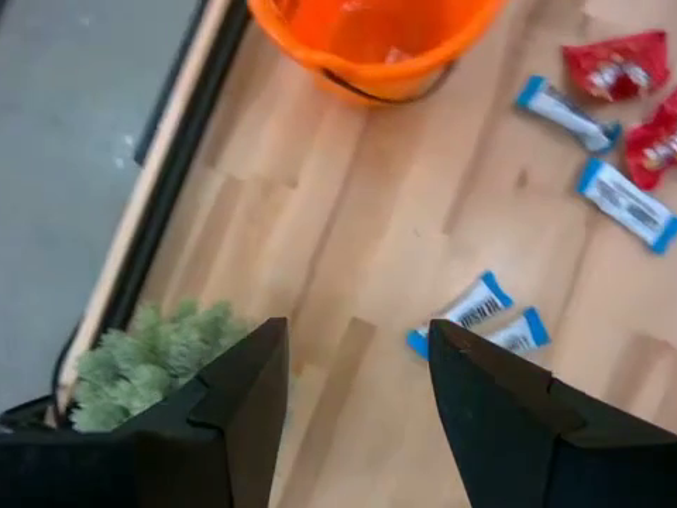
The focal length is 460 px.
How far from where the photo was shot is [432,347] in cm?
10.5

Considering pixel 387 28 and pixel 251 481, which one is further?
pixel 387 28

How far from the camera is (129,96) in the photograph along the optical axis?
1.271 metres

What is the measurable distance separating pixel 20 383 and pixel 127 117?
81.1 cm

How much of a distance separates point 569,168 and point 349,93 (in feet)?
0.650

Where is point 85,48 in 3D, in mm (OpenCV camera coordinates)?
(-732, -593, 1283)

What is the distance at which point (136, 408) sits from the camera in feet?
0.868

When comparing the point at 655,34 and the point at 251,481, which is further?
the point at 655,34

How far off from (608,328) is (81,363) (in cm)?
40.9

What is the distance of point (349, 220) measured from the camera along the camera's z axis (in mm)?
401

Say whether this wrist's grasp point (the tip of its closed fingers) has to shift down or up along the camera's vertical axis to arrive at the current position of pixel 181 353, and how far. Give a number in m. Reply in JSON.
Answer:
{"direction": "down", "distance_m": 0.041}

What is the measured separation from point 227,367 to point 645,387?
0.422m

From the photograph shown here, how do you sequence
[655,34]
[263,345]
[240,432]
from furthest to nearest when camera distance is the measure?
1. [655,34]
2. [263,345]
3. [240,432]

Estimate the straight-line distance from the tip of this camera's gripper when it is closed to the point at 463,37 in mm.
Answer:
227

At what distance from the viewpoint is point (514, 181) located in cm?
39.8

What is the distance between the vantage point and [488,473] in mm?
79

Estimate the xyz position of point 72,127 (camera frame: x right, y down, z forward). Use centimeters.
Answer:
(-76.4, -36.3, 127.4)

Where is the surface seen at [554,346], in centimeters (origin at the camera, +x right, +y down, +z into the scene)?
(18.2, 7.8, 39.0)

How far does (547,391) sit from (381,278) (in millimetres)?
327

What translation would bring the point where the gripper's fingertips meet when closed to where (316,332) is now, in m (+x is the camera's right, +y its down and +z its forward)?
(-0.025, 0.048, 0.288)

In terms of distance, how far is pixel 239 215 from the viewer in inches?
15.96

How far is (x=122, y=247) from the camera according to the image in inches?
15.63

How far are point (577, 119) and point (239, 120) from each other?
28.6 centimetres

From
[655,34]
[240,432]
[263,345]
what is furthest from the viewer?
[655,34]

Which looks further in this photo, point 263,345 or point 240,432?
point 263,345

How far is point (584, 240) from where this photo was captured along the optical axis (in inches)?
15.48

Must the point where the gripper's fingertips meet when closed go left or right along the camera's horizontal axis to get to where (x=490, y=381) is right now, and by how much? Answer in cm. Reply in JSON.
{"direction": "right", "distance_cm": 2.0}
